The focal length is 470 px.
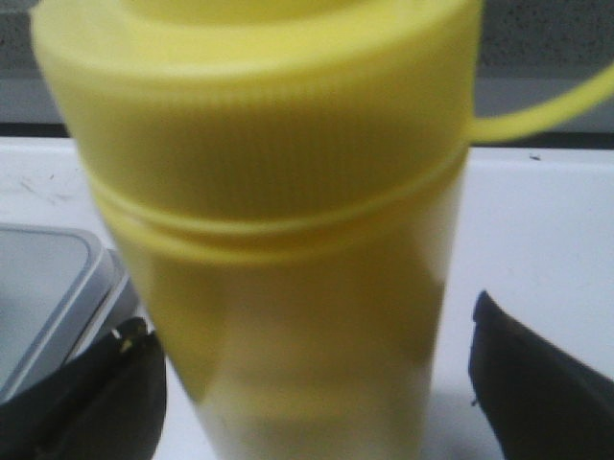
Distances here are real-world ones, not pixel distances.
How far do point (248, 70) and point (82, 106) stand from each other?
1.36 inches

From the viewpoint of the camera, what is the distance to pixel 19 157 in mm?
354

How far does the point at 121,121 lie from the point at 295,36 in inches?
1.45

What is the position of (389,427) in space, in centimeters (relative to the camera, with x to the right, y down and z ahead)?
(2.1, 5.2, 11.8)

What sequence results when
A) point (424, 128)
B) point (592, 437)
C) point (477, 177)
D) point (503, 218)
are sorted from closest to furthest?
point (592, 437)
point (424, 128)
point (503, 218)
point (477, 177)

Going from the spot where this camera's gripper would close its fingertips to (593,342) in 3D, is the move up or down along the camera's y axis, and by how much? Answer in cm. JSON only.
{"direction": "down", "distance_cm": 2.1}

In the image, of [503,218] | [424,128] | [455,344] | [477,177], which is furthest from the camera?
[477,177]

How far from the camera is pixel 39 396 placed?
79 mm

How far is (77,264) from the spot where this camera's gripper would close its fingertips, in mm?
141

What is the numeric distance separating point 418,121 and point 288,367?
0.174 feet

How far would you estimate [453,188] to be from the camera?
0.377 feet

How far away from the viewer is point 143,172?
7.9cm

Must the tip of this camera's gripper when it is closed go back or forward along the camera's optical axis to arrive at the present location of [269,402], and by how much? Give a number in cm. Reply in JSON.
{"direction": "back", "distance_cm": 2.0}

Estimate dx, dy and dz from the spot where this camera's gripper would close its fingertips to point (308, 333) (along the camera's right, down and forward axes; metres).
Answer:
(-0.002, -0.011, -0.031)

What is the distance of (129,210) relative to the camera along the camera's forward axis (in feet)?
0.277

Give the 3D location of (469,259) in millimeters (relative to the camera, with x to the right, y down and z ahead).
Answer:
(86, 21, 246)

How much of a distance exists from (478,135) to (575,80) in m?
0.063

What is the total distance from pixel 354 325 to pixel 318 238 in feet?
0.067

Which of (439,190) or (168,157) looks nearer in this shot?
(168,157)

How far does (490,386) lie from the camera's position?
105 millimetres

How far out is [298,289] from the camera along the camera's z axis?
8.0 centimetres

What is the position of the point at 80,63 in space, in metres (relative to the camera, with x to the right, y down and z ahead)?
(-0.046, -0.032, 0.098)

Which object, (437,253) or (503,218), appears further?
(503,218)

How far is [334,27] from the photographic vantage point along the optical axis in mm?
98

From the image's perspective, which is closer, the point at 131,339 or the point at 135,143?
the point at 135,143

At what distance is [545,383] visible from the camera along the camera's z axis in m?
0.083
